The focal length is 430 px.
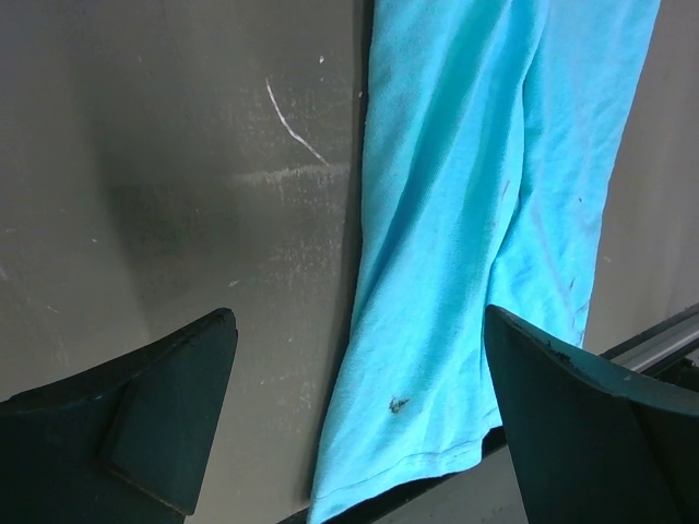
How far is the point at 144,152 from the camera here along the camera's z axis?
0.139m

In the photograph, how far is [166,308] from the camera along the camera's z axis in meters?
0.159

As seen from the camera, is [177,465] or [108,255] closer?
[177,465]

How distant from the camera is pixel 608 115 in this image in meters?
0.238

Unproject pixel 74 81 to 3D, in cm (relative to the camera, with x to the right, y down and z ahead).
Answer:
(-8.3, -5.3, 12.4)

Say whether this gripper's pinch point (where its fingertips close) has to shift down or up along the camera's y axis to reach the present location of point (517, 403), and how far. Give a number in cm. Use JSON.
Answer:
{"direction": "down", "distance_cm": 1.9}

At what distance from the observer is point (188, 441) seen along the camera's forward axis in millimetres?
109

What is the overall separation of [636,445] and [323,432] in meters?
0.173

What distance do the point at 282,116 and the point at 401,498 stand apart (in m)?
0.244

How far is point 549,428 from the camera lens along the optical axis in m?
0.096

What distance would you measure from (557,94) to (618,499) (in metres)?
0.197

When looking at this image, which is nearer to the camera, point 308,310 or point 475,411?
point 308,310

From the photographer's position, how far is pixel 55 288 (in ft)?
0.453

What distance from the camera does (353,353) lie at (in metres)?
0.202

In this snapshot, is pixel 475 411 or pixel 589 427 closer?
pixel 589 427

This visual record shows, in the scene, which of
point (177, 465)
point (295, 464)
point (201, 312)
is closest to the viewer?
point (177, 465)

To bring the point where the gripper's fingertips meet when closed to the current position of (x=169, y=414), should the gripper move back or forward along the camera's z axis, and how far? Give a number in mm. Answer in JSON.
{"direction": "back", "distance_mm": 50}

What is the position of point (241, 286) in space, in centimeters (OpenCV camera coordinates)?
(-4.6, 1.0, 17.2)

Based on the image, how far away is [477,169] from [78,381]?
0.173 metres

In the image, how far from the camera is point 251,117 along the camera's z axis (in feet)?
0.504

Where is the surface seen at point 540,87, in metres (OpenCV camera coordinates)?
(0.089, -0.084, 0.203)

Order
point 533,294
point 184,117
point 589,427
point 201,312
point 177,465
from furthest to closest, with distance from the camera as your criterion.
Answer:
point 533,294 > point 201,312 > point 184,117 > point 177,465 > point 589,427

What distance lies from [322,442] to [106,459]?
15.7 centimetres

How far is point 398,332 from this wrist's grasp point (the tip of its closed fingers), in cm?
6.6

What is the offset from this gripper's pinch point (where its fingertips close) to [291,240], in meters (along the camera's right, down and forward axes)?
(-0.027, -0.028, 0.028)

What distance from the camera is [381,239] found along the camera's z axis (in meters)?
0.182

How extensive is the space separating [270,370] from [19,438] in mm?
138
